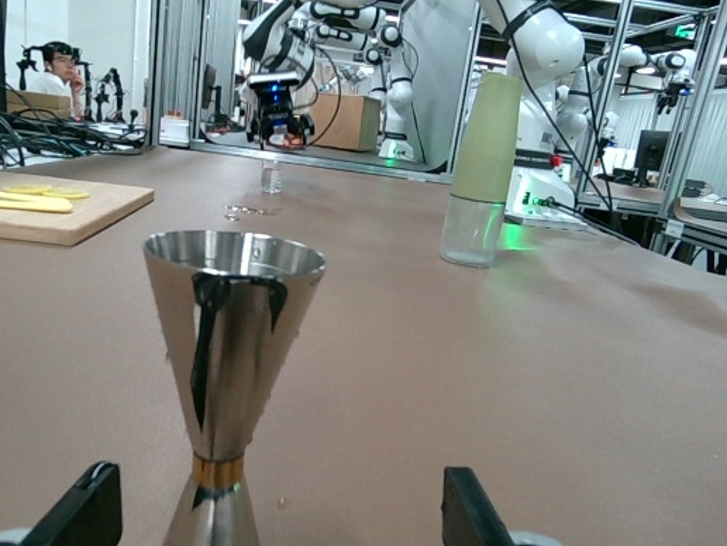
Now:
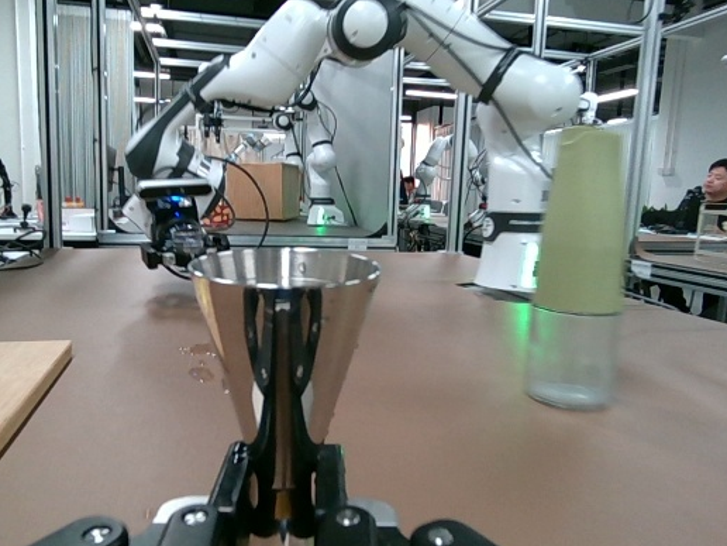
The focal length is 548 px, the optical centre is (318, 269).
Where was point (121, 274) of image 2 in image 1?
[202, 167]
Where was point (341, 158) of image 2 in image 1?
[420, 97]
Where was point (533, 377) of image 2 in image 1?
[444, 243]
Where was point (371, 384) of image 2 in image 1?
[339, 236]
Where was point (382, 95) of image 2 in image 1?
[462, 36]
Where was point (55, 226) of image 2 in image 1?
[155, 127]
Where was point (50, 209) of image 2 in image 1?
[152, 112]
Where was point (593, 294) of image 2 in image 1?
[482, 186]
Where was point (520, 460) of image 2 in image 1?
[397, 271]
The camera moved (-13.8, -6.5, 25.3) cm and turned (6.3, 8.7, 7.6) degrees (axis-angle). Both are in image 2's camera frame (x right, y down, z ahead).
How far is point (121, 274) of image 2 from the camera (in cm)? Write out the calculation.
Same point in image 1: (202, 167)
Lens distortion: small
Corrected for the turn = (202, 167) rotated by (-6.3, -8.7, -7.6) degrees = (105, 247)
Parallax in y = 247 - 274 = -27 px
Pixels from centre = 247 - 269 = -22 px
Depth = (focal length · move down - pixels from centre · move ahead) / parallax = (548 · (-6.5) - (-22) · 25.3) / (-27) = (-3562 - (-556.6)) / (-27) = -3005.4 / (-27) = 111.3 cm
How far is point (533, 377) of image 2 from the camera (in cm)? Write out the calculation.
Same point in image 1: (444, 243)
Lens distortion: small
Corrected for the turn = (444, 243) rotated by (-6.3, -8.7, -7.6) degrees = (358, 293)
Parallax in x = 358 - 533 = -175 px
Pixels from centre = 358 - 318 = 40 px
Depth = (focal length · move right - pixels from centre · move ahead) / parallax = (548 · (-13.8) - 40 · 25.3) / (-175) = (-7562.4 - 1012) / (-175) = -8574.4 / (-175) = 49.0 cm
